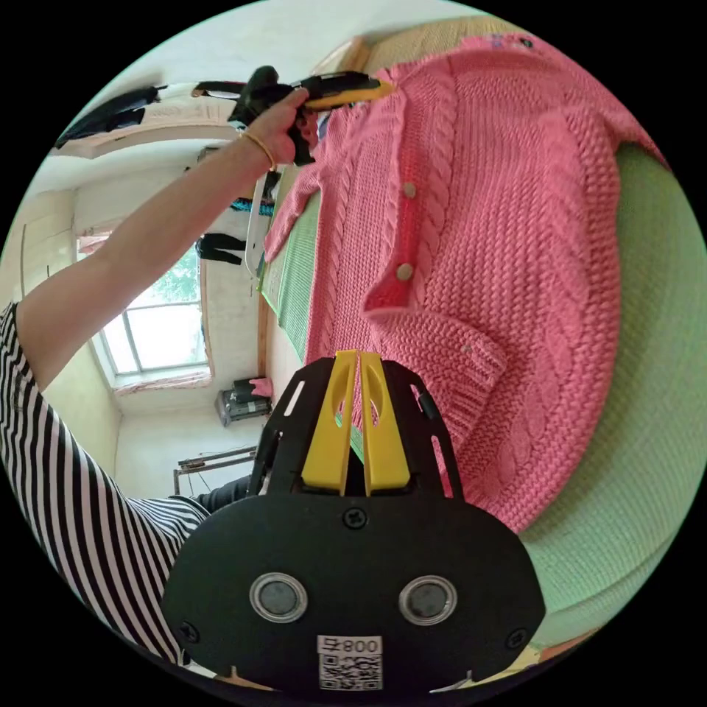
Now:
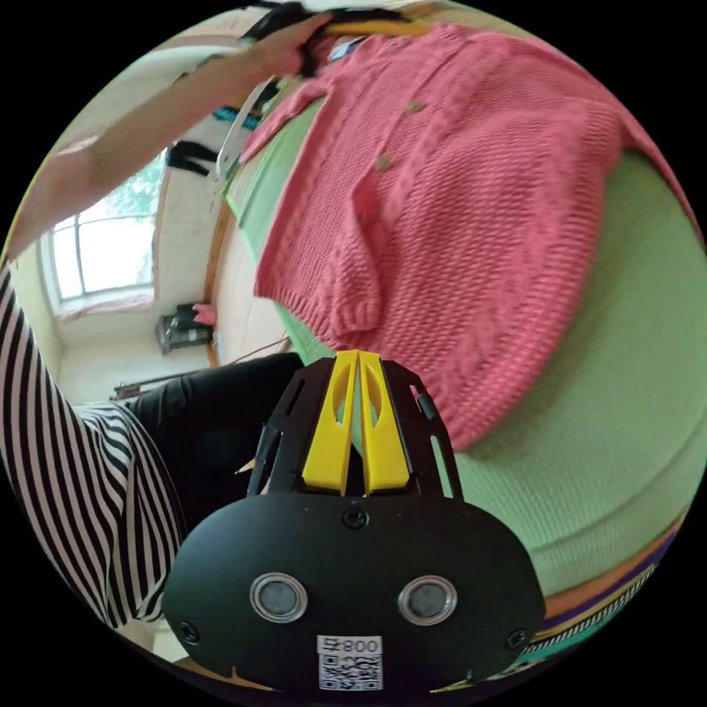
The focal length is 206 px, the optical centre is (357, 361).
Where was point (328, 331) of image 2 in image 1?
hidden
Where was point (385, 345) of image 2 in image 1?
hidden
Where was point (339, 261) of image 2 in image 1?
hidden
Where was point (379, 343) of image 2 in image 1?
hidden
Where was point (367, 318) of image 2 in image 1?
hidden
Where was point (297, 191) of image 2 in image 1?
[323, 300]
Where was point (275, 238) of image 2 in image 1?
[314, 346]
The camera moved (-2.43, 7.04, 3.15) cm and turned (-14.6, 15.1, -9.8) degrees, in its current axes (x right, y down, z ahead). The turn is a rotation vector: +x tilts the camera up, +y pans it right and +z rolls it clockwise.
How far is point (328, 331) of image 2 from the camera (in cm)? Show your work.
Same point in image 1: hidden, so can't triangulate
Estimated depth: about 26.3 cm
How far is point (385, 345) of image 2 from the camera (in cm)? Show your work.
Same point in image 1: hidden, so can't triangulate
Estimated depth: about 21.6 cm
